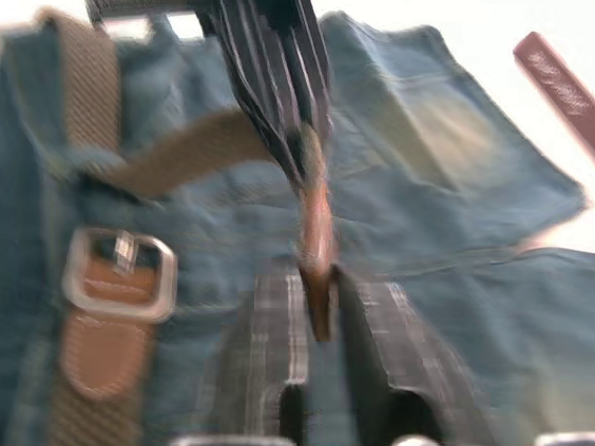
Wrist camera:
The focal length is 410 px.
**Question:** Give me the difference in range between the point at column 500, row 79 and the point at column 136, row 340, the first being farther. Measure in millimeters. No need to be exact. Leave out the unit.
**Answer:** 330

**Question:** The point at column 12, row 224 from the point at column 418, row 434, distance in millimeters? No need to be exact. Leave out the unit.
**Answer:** 213

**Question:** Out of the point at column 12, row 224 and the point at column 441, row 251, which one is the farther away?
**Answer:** point at column 441, row 251

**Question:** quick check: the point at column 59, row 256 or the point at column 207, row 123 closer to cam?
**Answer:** point at column 207, row 123

